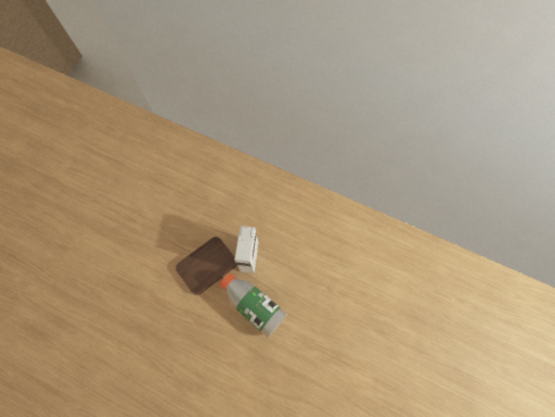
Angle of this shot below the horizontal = 69°
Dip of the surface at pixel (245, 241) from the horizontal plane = 0°
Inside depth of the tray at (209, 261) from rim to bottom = 1.0 centimeters
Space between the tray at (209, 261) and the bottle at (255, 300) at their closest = 1.2 centimeters
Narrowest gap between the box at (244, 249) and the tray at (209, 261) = 0.9 centimeters
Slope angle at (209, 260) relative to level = 0°
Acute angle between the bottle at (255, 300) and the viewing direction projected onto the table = 47°
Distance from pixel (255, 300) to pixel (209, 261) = 13.2 centimeters
